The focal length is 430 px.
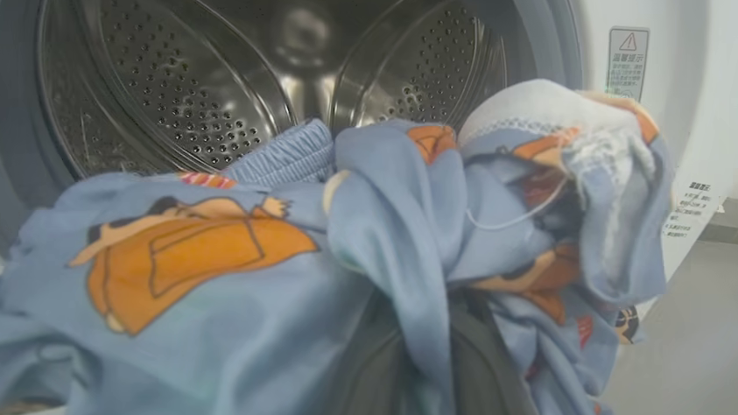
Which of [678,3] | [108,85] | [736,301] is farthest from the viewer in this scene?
[736,301]

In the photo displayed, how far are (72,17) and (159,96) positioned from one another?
0.107m

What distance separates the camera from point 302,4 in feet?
1.575

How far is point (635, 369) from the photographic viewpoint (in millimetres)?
740

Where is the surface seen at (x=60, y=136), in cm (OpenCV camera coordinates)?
(-17.3, -4.1, 26.4)

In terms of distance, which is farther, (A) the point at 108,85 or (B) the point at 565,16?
(A) the point at 108,85

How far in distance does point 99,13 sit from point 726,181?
576 millimetres

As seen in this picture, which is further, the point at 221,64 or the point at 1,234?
the point at 221,64

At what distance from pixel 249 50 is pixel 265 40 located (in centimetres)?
2.2

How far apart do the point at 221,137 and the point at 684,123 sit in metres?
0.481

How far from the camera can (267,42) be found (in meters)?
0.503

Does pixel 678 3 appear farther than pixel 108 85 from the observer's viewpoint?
No

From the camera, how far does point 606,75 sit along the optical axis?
0.714 feet

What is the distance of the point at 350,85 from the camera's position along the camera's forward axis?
1.753 ft

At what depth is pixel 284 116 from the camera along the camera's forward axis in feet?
1.817

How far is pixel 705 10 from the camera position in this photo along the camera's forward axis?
187 mm

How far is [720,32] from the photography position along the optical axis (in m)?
0.193

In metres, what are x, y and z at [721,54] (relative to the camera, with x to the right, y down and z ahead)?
(0.194, -0.084, 0.201)

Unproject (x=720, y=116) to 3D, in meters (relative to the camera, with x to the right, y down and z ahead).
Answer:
(0.212, -0.054, 0.224)

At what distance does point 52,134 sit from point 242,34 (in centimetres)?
28.5

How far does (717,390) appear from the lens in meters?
0.722

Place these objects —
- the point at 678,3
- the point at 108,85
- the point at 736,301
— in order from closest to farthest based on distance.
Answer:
the point at 678,3 → the point at 108,85 → the point at 736,301

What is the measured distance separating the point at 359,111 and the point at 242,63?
0.145m
